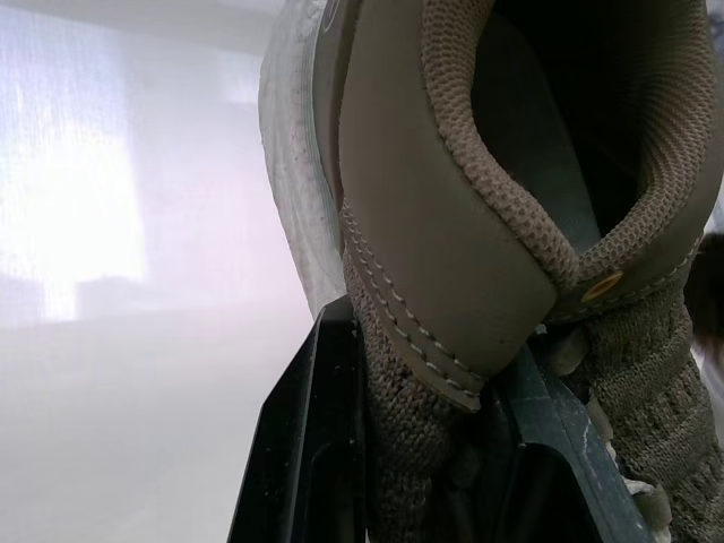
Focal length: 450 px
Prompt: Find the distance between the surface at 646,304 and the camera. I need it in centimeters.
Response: 7.4 centimeters

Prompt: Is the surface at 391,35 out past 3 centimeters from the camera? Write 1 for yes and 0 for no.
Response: 1

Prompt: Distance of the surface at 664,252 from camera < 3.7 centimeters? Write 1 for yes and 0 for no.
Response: 0

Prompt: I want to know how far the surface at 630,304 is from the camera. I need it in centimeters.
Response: 7.3 centimeters

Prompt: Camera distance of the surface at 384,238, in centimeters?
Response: 6.3 centimeters

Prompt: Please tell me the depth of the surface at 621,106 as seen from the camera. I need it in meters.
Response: 0.080 meters

